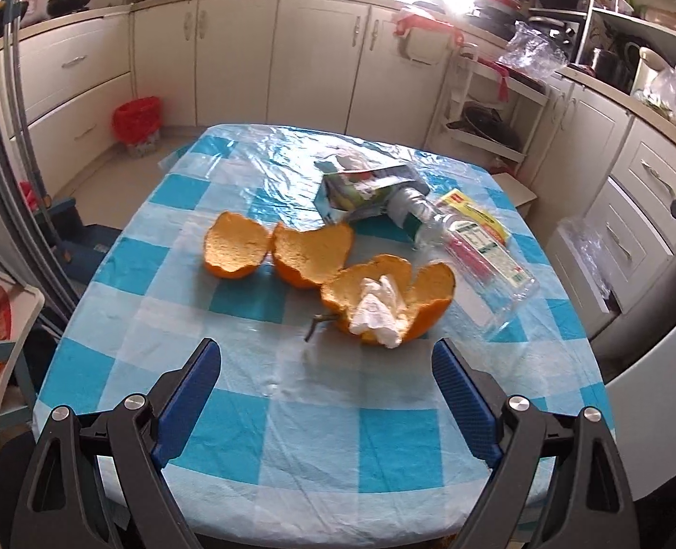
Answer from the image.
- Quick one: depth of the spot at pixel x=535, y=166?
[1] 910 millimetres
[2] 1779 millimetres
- 1
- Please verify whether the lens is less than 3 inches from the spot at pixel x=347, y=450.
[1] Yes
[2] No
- 2
